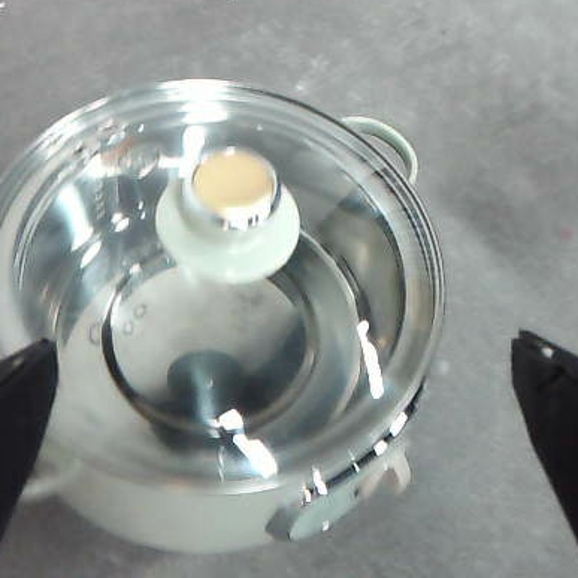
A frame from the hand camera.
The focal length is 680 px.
Depth relative to the camera, the pot at <232, 490> vs the lid: closer or farther?
1. closer
2. farther
1
quick one: in the image, would the lid go down or up to get to the pot at <232, 490>?
1. down
2. up
1
Which way should the gripper move sideways to line up with the pot at <232, 490>, left or right?
1. right
2. left
2
In which horizontal direction in the image should the gripper be moved to increase its clearance from the lid?
1. right
2. left
1
